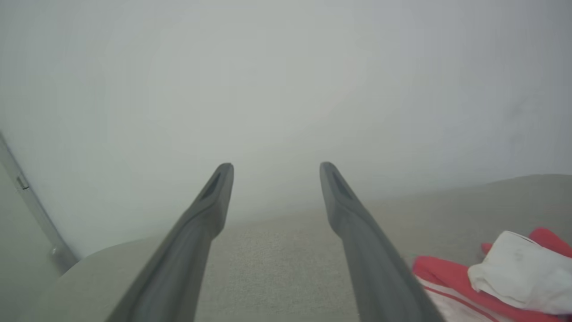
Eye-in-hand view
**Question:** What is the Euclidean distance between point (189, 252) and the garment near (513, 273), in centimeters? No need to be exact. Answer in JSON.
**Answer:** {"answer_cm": 31}

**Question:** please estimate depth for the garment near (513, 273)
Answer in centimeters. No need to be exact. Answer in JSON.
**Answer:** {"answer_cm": 21}

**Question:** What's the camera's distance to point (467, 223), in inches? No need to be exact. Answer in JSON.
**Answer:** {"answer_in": 14}

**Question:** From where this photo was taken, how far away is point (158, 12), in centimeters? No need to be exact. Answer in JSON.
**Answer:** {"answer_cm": 47}

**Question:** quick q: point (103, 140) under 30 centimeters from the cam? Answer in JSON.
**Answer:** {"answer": false}

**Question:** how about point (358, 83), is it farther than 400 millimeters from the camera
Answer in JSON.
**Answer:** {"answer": true}

